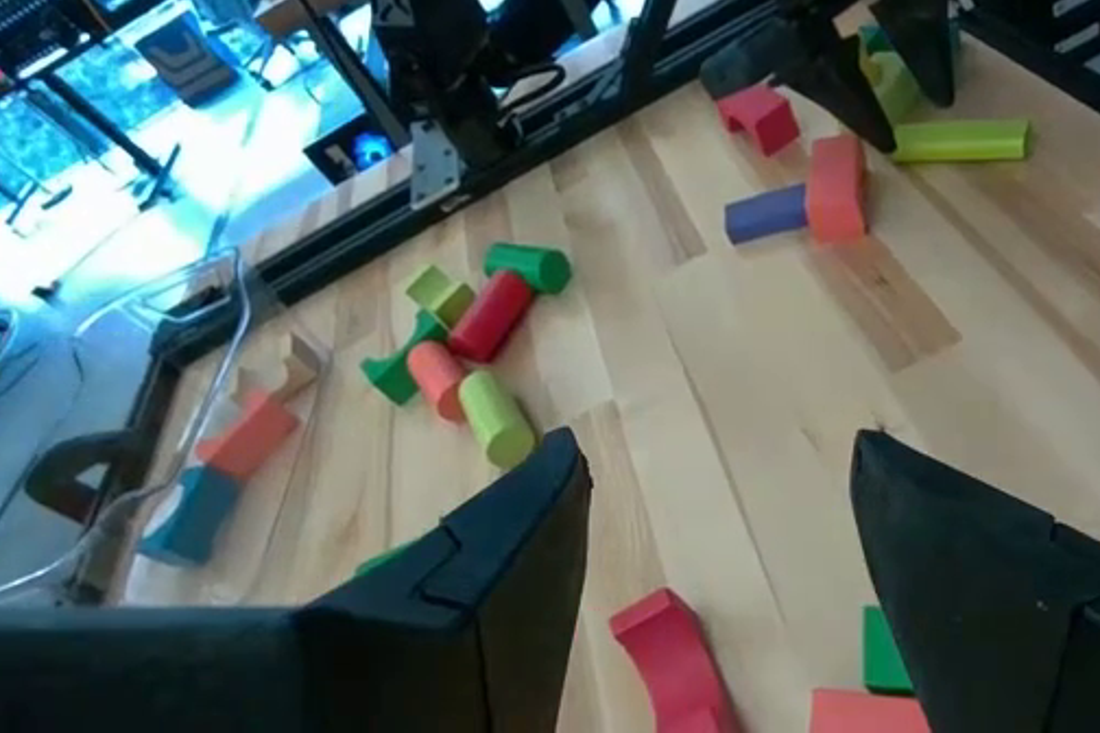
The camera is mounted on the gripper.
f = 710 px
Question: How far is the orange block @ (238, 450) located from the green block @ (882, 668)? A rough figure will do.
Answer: Approximately 455 mm

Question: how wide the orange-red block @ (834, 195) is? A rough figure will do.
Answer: Approximately 32 mm

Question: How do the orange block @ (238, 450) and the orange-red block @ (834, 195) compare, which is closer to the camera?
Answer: The orange-red block

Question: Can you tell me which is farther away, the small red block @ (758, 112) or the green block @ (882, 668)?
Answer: The small red block

